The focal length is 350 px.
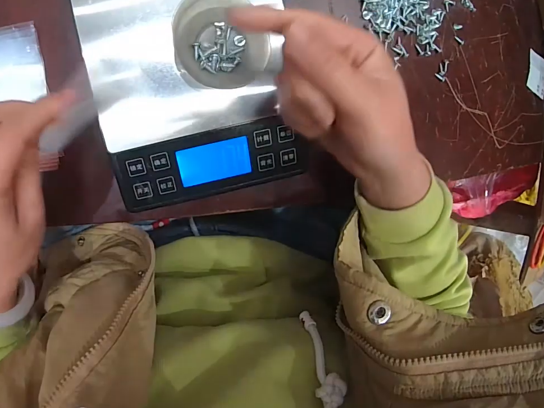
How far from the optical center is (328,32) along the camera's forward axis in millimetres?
155

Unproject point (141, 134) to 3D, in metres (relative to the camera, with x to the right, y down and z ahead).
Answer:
(-0.097, -0.052, 0.240)

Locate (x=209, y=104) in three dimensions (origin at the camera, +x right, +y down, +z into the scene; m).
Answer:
(-0.045, -0.075, 0.249)

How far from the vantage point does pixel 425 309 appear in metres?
0.193

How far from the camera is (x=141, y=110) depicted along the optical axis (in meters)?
0.233

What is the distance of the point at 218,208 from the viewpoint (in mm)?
306

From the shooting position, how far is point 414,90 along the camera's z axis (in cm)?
33.1

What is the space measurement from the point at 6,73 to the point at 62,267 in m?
0.227

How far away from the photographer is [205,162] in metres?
0.276

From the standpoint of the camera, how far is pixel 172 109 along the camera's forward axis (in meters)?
0.241

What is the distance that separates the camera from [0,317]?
0.184 m

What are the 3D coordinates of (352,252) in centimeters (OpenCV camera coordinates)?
(6.0, 3.6, 24.8)

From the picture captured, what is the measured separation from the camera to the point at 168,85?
0.233 m

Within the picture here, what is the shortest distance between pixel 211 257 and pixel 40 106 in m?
0.204
